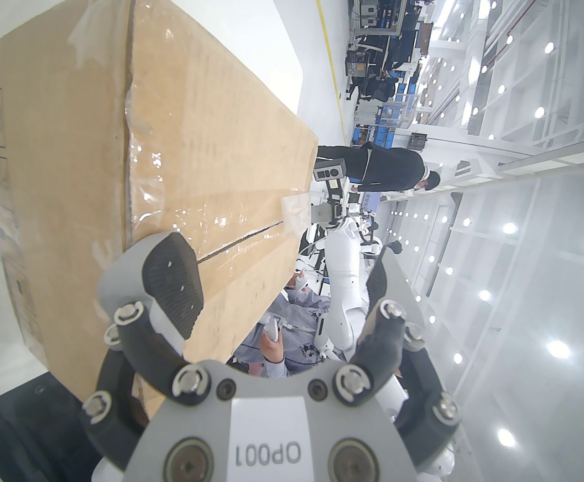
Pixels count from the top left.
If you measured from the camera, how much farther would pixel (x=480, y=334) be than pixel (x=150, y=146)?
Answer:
493 cm
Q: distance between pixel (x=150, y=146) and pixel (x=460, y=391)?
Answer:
809 cm
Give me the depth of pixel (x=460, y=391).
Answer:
525 cm
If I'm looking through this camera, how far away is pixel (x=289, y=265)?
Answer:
36 cm
